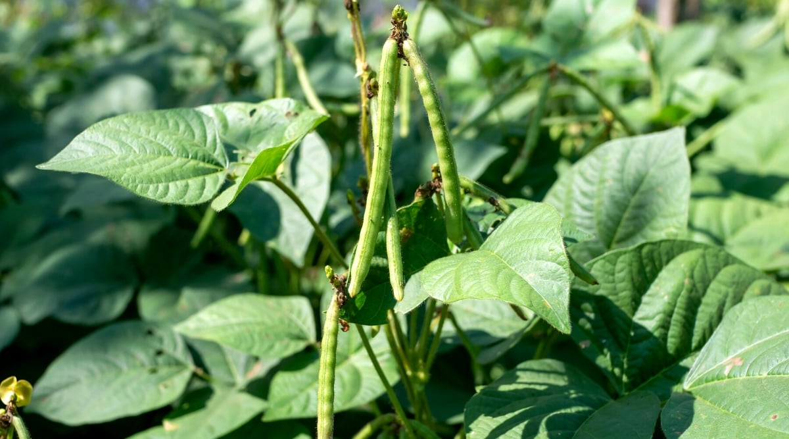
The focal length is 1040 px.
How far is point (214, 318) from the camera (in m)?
0.68
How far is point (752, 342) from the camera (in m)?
0.54
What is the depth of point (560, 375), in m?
0.58
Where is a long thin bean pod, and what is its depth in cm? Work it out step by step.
Pixel: (379, 165)
Edges: (355, 295), (400, 8)
Span in pixels = sqrt((400 - 355)^2 + (295 - 8)^2) = 291 px
True span ≈ 13.7 cm
Depth = focal length * true span / span in pixels = 1040 * 13.7 / 291 = 49.0 cm
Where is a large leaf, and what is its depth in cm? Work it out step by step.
Pixel: (151, 154)
Edges: (38, 165), (225, 160)
Span in pixels = sqrt((225 - 38)^2 + (165 - 160)^2) = 187 px
True span ≈ 9.7 cm
Depth = focal length * true span / span in pixels = 1040 * 9.7 / 187 = 53.9 cm
